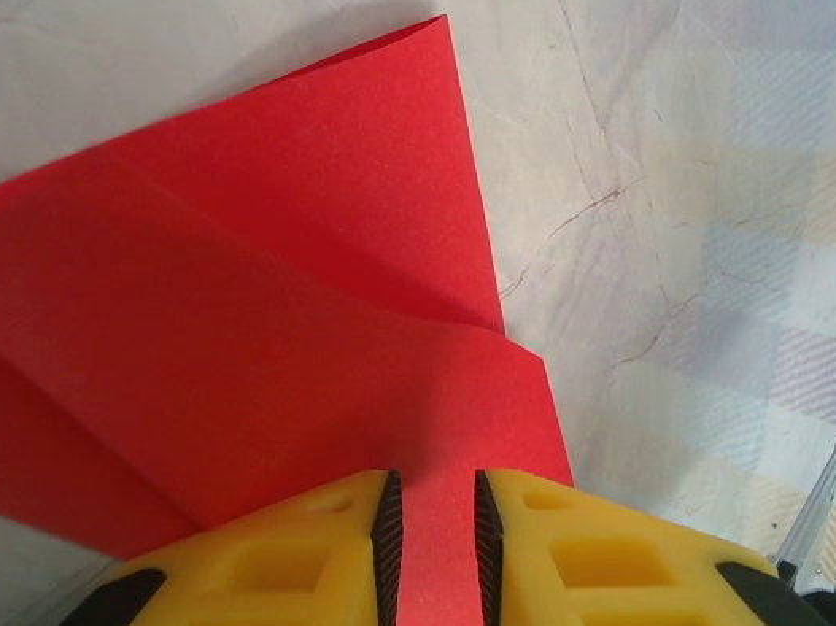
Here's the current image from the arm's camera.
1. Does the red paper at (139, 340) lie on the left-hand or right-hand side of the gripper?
left
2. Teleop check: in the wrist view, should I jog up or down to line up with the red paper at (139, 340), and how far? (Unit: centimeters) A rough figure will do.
up 4
